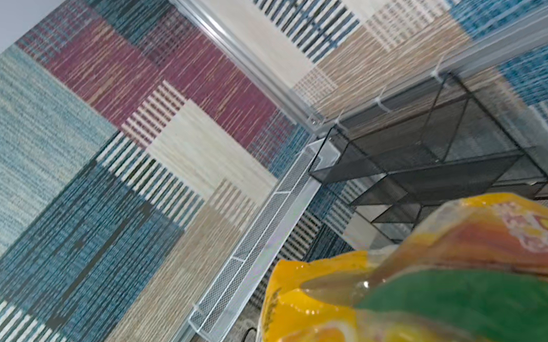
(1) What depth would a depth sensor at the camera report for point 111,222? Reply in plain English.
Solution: From where the picture was taken, point 111,222 is about 691 mm away.
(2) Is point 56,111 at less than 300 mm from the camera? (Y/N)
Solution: N
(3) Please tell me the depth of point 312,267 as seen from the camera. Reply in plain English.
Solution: Point 312,267 has a depth from the camera of 122 mm.
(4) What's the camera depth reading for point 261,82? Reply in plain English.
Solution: From the viewpoint of this photo, point 261,82 is 843 mm away.
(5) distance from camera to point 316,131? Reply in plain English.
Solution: From the viewpoint of this photo, point 316,131 is 840 mm away.
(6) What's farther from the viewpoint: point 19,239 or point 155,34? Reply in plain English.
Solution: Between point 19,239 and point 155,34, the one lying at greater depth is point 155,34.
